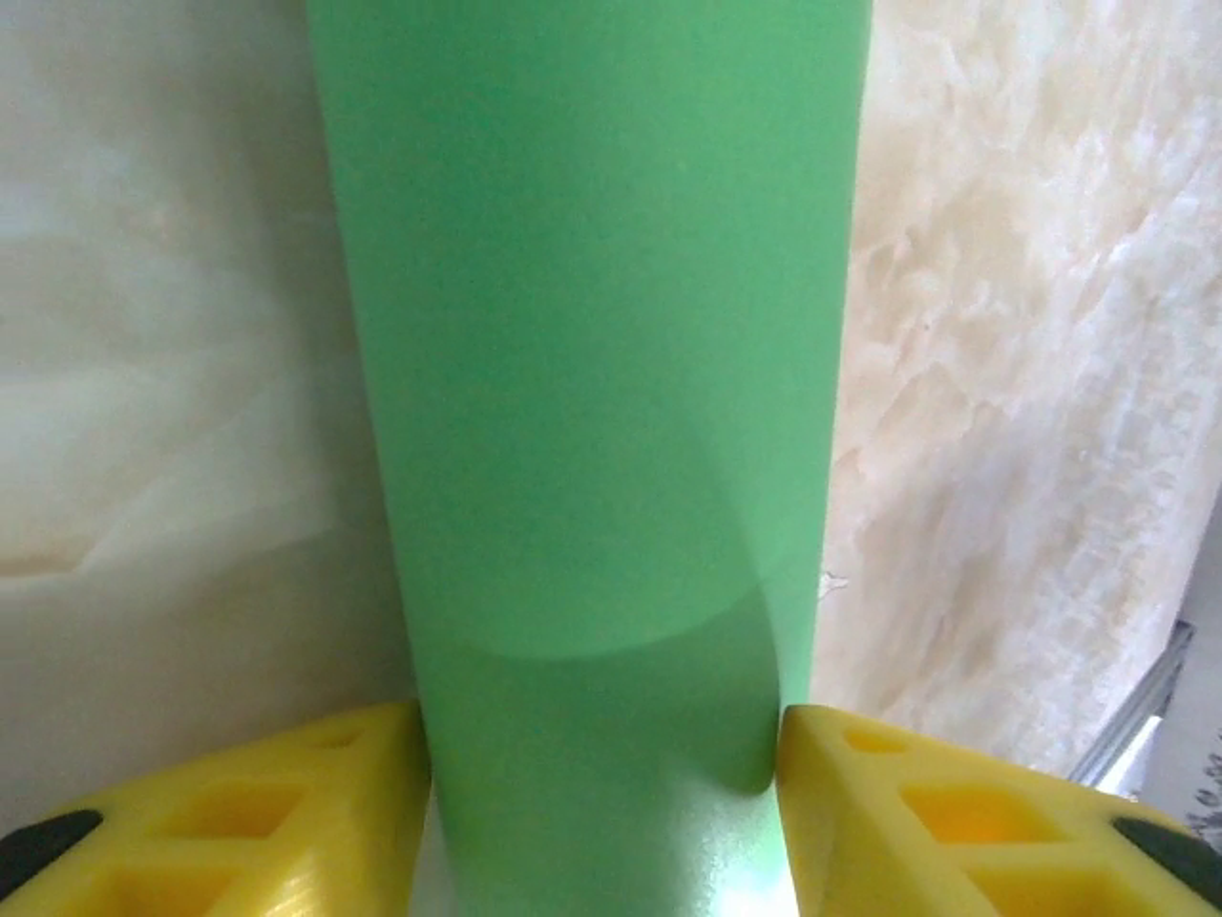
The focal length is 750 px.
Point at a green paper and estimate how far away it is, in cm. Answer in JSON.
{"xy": [596, 195], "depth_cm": 5.8}
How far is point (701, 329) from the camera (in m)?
0.065
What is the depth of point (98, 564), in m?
0.070
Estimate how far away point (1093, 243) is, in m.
0.208
